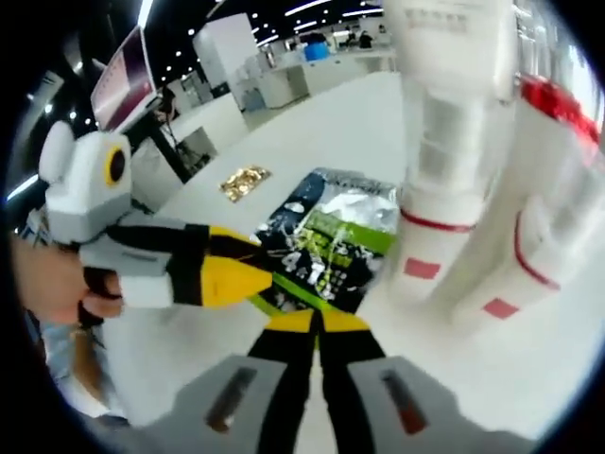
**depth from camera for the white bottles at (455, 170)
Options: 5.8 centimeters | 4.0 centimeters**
4.0 centimeters

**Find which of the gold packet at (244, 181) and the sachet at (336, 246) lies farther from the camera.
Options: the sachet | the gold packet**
the gold packet

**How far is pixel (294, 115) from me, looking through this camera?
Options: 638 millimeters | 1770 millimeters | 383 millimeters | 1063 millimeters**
383 millimeters

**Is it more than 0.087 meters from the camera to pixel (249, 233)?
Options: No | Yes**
Yes

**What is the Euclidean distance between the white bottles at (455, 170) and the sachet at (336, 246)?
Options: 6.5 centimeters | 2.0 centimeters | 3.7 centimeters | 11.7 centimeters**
11.7 centimeters

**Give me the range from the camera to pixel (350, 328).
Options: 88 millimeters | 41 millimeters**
88 millimeters

